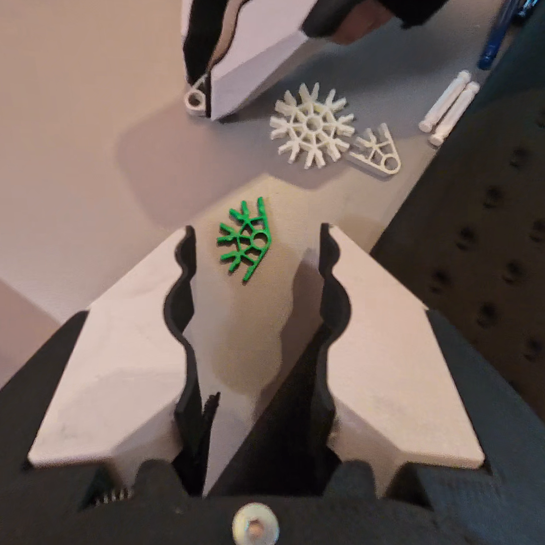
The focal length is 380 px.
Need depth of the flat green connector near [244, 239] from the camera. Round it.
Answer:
Looks like 7 inches.
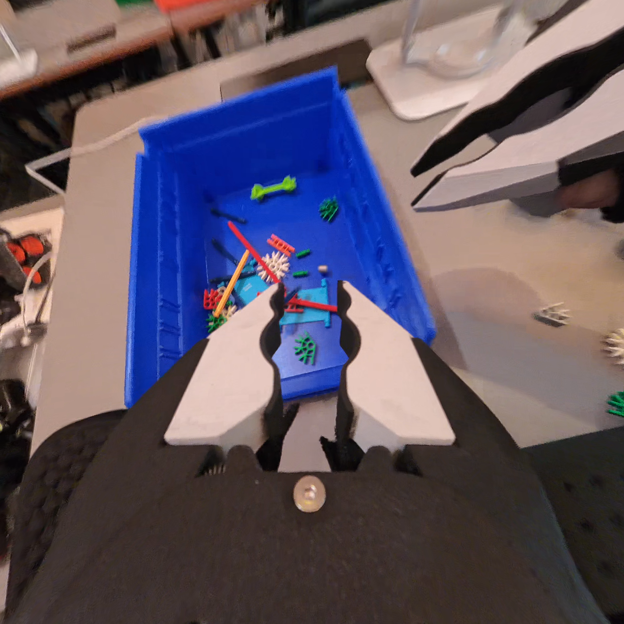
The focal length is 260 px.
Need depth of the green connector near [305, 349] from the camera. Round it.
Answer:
Looks like 11 inches.
